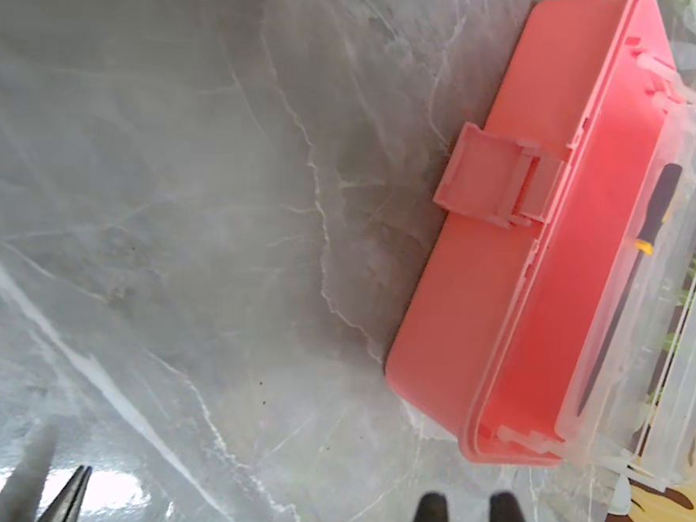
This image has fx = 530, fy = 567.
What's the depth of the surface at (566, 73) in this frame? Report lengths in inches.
10.9 in, roughly.

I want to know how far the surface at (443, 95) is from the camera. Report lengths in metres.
Roughly 0.288 m from the viewpoint.

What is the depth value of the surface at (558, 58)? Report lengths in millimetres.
It's roughly 286 mm from the lens.

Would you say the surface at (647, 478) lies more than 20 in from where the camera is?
No

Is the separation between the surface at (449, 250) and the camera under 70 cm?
Yes

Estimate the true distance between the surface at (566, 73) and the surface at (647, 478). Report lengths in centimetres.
Approximately 27.0 cm.

